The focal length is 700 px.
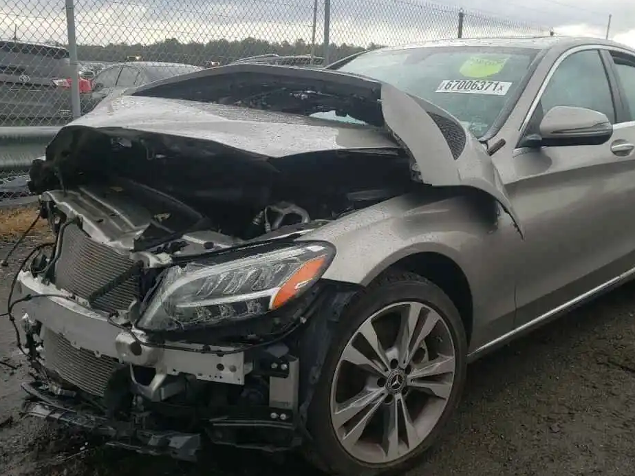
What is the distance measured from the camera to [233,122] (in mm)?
2606

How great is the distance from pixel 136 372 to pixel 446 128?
1.43 meters

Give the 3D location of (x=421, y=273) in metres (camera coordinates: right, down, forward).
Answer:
(0.41, 0.14, 2.74)

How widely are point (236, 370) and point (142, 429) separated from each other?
15.0 inches

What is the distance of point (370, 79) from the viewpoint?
104 inches

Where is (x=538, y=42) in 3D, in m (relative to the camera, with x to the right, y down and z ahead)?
(1.18, -1.05, 3.71)

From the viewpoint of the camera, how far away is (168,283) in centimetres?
224

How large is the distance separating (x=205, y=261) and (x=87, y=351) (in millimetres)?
606

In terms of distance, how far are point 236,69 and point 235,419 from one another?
58.5 inches

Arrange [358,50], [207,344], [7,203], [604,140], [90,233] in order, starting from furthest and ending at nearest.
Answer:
[358,50], [7,203], [604,140], [90,233], [207,344]

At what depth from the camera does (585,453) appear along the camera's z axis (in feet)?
9.25

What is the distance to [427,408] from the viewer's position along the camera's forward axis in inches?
107

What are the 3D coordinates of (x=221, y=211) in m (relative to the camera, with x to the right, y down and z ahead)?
(-0.36, -0.10, 2.70)

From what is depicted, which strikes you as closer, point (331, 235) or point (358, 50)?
point (331, 235)

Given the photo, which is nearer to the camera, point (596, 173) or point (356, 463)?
point (356, 463)

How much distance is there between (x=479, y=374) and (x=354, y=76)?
1.73 meters

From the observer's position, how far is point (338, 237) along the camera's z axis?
91.2 inches

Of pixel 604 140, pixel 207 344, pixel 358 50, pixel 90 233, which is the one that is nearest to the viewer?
pixel 207 344

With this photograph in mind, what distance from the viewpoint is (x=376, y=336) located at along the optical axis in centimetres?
247

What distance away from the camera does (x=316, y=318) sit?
2.26 meters

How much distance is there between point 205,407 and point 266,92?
156 cm

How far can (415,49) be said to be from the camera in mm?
4018

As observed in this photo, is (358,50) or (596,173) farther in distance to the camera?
(358,50)
